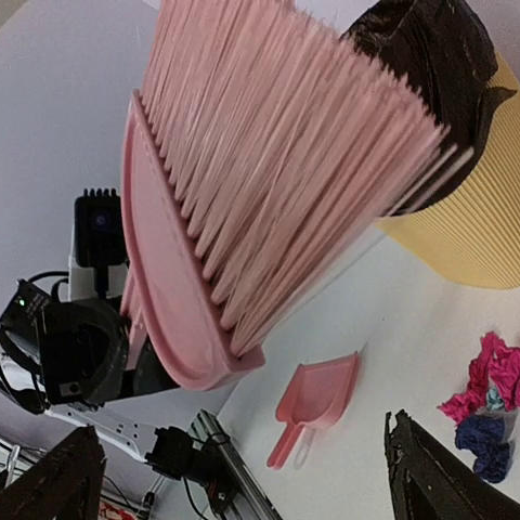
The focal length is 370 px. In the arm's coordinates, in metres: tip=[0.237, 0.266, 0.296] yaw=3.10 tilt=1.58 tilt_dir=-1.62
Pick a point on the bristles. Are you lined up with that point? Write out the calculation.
Bristles: at (275, 163)
Going straight down, the gripper lands: right of the image
Offset right in the image: about 0.063 m (as if seen from straight overhead; perspective puts the point's pixel left of the landing spot)
Offset up in the image: about 0.007 m
Image right, in the arm's axes = (cos(yaw), sin(yaw)) = (cos(3.10), sin(3.10)) = (-0.999, 0.042)
Image up, in the arm's axes = (-sin(yaw), cos(yaw)) = (-0.042, -0.999)
Move = offset right * image right + offset up * image up = 0.063 * (-0.999, 0.042) + 0.007 * (-0.042, -0.999) = (-0.063, -0.004) m
Target = tip + move = (0.237, 0.266) + (-0.063, -0.004) = (0.174, 0.262) m
Length of the move = sqrt((-0.063)^2 + (-0.004)^2) = 0.063 m
Lined up (within 0.02 m)? 0.063 >= 0.02, so no
